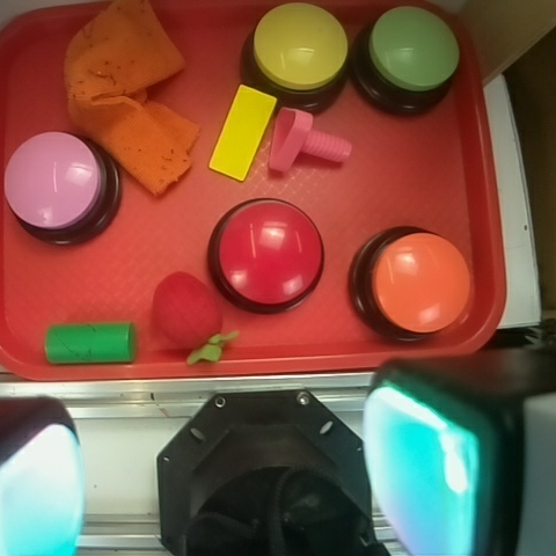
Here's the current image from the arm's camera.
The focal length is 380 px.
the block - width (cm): 2.8
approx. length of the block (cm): 6.6
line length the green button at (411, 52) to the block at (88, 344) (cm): 32.7
